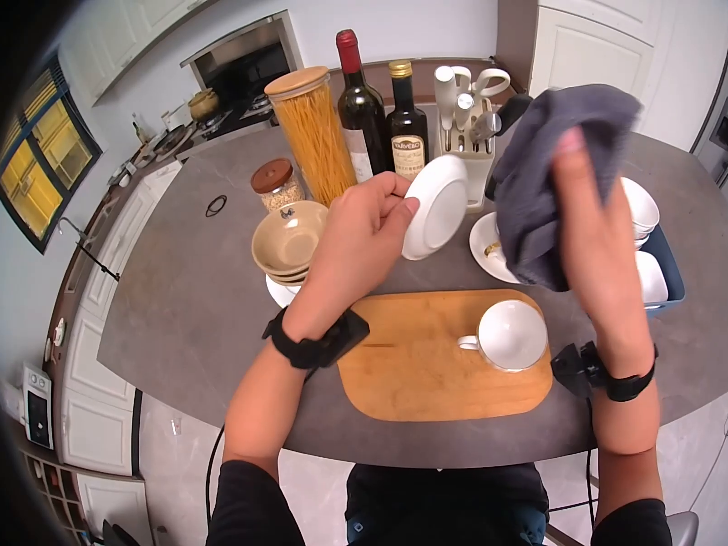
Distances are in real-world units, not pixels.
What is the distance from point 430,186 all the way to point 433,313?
0.188 metres

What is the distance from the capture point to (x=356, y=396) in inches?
13.72

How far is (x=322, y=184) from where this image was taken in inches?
19.50

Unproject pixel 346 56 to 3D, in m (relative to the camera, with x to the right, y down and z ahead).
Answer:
(-0.038, -0.301, 0.308)

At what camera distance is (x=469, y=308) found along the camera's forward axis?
378 mm

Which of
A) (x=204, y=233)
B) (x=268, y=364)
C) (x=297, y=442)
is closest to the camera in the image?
(x=268, y=364)

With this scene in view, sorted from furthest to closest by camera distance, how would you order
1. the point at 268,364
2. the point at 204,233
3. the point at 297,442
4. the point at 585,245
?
the point at 204,233, the point at 297,442, the point at 268,364, the point at 585,245

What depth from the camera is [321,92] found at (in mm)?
356

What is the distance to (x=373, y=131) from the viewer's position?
1.364 ft

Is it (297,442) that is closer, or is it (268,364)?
(268,364)

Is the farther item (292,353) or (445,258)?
(445,258)

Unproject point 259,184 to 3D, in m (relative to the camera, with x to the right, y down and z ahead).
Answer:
(-0.207, -0.168, 0.500)

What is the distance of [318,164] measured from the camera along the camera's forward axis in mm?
460

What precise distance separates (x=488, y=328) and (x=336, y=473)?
3.944 ft

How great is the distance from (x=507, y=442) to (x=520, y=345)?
13.7 cm

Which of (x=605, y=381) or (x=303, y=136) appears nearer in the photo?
(x=605, y=381)

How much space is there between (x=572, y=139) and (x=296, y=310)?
0.231 metres

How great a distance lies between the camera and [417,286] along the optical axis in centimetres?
43.3

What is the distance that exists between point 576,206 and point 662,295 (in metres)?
0.401

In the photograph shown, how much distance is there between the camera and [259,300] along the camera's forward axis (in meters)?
0.484

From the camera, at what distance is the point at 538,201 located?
13.6 centimetres

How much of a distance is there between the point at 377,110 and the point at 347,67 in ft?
0.282

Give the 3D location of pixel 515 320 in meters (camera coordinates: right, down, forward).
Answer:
(0.179, 0.057, 0.296)
